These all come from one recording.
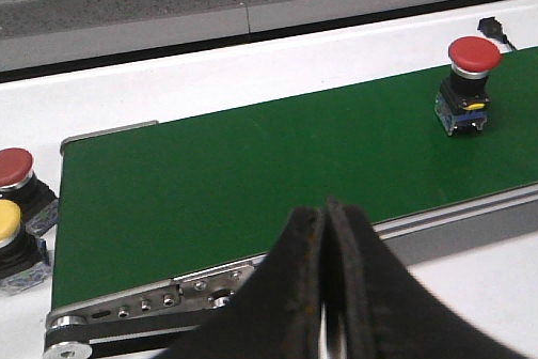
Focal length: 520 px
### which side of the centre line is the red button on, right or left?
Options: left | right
right

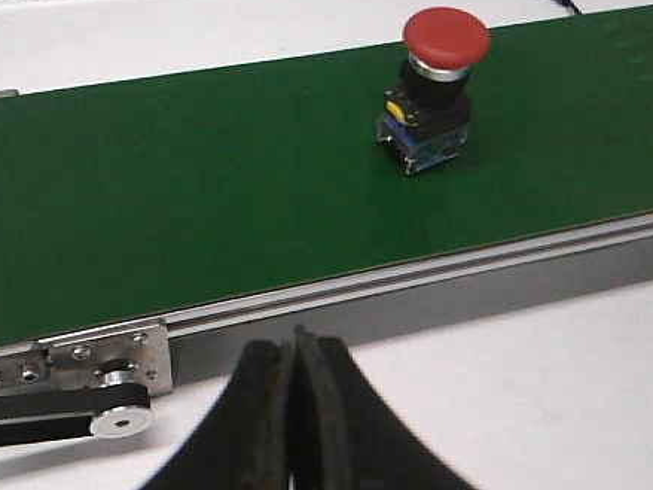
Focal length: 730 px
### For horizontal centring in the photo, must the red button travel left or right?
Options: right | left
left

